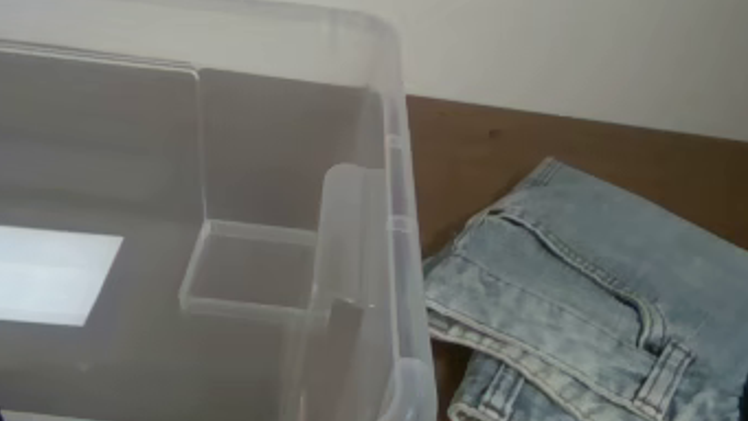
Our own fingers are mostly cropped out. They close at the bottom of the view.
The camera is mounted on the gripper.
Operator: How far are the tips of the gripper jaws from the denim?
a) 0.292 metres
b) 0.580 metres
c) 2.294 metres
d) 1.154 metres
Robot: a
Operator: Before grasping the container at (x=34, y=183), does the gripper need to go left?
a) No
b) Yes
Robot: b
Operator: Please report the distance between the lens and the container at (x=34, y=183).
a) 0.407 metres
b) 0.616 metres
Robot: a
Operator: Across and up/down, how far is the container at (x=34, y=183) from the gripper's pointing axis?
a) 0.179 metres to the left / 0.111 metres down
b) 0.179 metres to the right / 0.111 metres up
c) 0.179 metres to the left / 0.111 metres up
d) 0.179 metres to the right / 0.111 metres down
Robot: a
